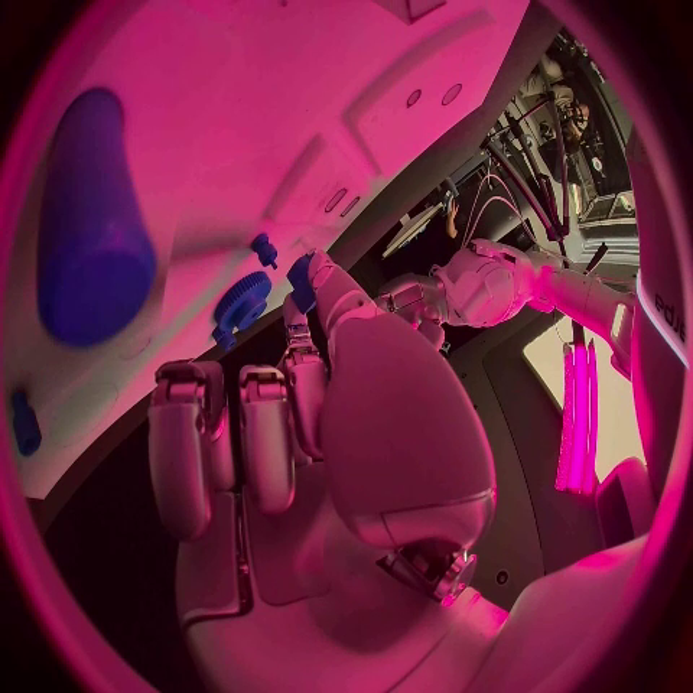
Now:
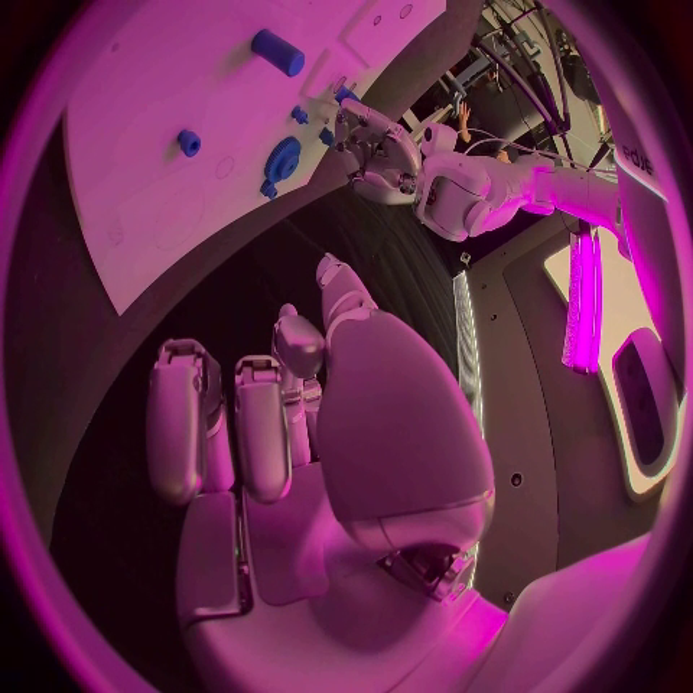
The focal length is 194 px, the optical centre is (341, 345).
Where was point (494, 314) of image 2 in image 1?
[475, 404]
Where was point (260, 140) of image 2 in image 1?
[197, 291]
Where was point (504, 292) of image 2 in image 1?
[484, 381]
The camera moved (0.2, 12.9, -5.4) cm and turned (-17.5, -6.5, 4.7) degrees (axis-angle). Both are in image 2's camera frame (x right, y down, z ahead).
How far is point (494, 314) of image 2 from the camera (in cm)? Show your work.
In image 1: (475, 404)
Lens distortion: too large to triangulate
Depth by eye ~ 166.3 cm
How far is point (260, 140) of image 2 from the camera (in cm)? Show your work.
In image 1: (197, 291)
Lens distortion: too large to triangulate
Depth by eye ~ 15.9 cm
